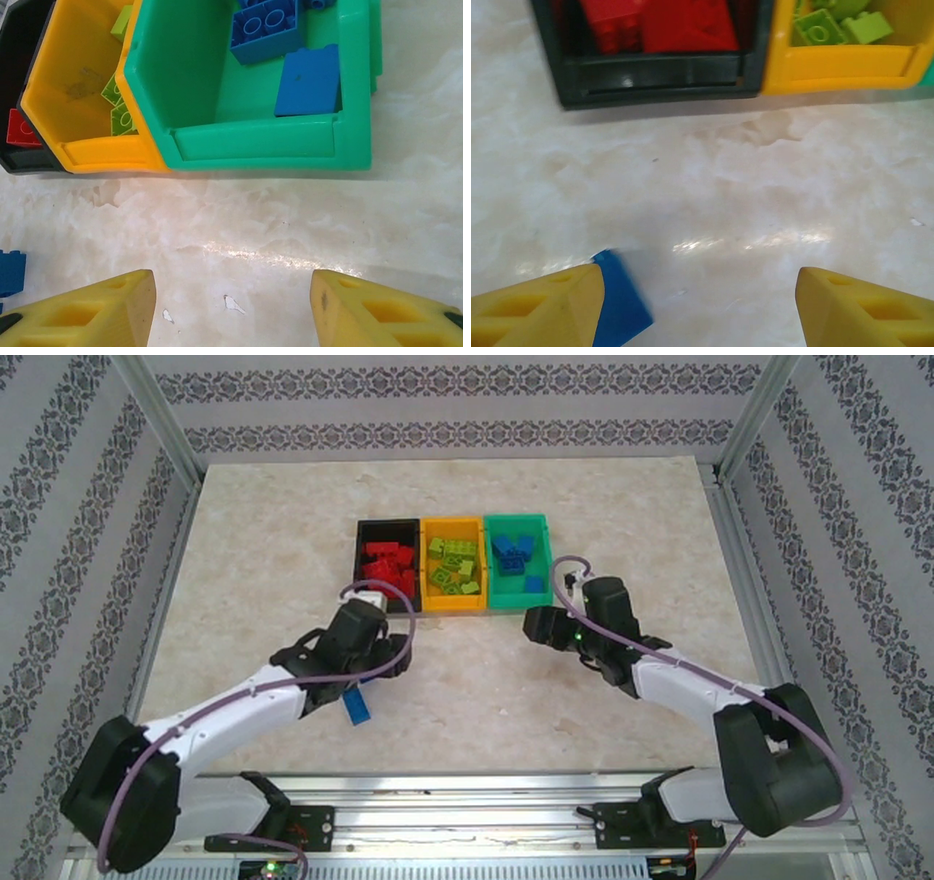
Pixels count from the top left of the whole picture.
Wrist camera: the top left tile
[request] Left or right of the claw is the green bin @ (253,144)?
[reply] Right, judging by the image.
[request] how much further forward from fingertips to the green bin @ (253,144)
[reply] 7.4cm forward.
